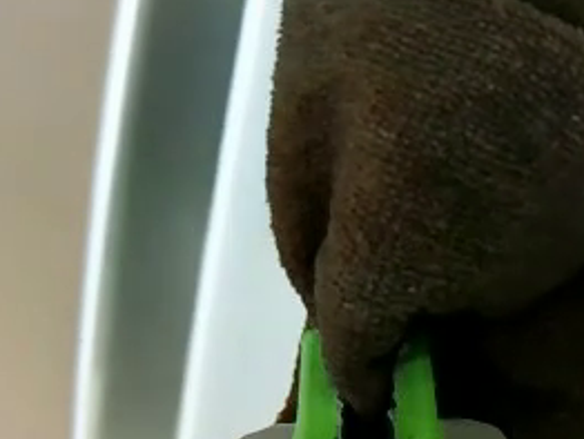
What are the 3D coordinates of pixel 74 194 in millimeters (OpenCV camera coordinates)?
(-60, -6, 220)

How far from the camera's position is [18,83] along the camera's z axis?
0.738ft

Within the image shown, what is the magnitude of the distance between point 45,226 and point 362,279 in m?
0.137

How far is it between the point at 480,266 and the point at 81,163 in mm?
132

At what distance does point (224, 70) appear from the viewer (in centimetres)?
18.0

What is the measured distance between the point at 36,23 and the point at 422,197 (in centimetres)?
14.6

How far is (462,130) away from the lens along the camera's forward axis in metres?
0.115

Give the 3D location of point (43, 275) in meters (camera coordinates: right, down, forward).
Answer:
(-0.073, 0.017, 0.233)

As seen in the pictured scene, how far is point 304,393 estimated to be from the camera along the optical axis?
124 millimetres

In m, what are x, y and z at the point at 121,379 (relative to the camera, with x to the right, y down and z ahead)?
(-0.042, 0.040, 0.195)

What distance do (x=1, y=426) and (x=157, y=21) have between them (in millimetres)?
161

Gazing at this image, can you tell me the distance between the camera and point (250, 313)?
0.631ft

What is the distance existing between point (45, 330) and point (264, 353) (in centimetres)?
8.0

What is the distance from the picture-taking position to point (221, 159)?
0.188 metres

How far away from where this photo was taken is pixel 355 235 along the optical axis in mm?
119

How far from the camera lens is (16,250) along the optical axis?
0.238 meters

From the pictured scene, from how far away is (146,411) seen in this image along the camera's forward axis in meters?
0.202
